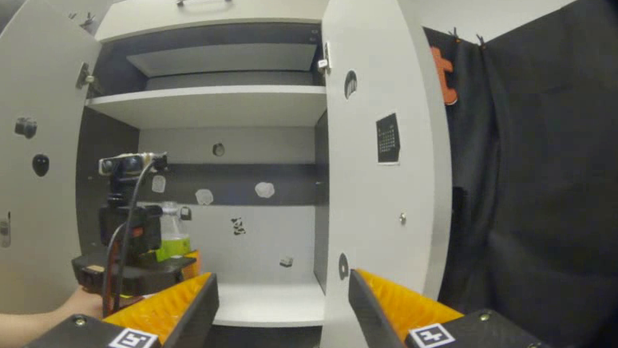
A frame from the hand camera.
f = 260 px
depth of the drawer at (215,4)
Tell me briefly.
Somewhere near 37.7 centimetres.
Along the optical axis, what's the offset from pixel (298,13) to pixel (244,290)? Tell me briefly.
Depth difference is 13.5 centimetres.
Roughly how far is pixel (386,203) from pixel (156,316) in the actual scene? Tell me briefly.
roughly 18.2 centimetres
